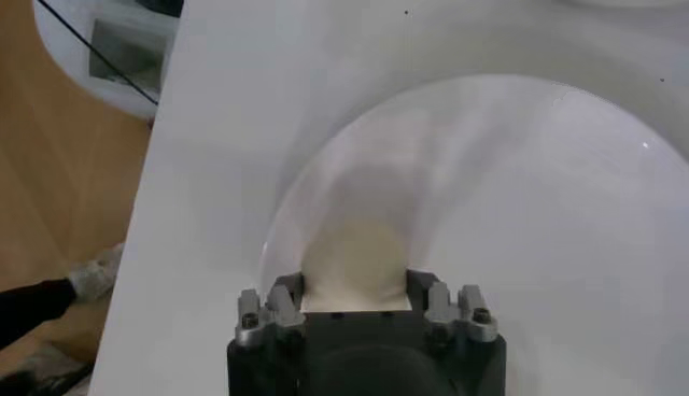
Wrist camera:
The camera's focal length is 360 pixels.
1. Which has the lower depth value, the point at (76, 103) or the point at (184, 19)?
The point at (184, 19)
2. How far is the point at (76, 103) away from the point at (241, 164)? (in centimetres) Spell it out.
One hundred four centimetres
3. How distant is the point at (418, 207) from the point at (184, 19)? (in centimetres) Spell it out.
Twenty-two centimetres
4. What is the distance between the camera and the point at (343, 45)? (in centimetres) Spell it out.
Twenty-six centimetres
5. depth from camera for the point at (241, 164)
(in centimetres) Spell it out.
Twenty-six centimetres
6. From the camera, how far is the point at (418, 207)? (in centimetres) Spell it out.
Twenty-five centimetres
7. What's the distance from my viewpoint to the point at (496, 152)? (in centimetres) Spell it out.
Twenty-five centimetres
